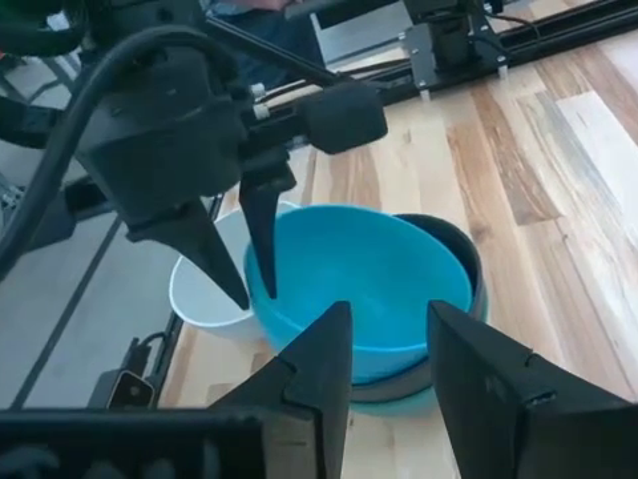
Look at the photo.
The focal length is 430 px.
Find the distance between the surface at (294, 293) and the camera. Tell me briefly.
Somewhere near 281 mm.
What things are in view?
A stack of bowls, a white bowl, a black robot arm with a gripper, dark gripper fingers in the foreground, black metal rails and a wooden tabletop.
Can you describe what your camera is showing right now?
A black robot gripper reaches down to the rim of a blue bowl that sits tilted in a stack on a wooden tabletop, with a white bowl beside it.
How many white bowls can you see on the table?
One white bowl
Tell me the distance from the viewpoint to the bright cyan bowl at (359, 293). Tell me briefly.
Maybe 308 mm.
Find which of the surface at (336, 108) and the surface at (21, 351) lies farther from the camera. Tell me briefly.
The surface at (21, 351).
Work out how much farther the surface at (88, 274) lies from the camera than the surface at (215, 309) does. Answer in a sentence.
I'd say 1731 mm.
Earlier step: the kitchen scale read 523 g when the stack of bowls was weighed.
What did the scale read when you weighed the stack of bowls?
523 g
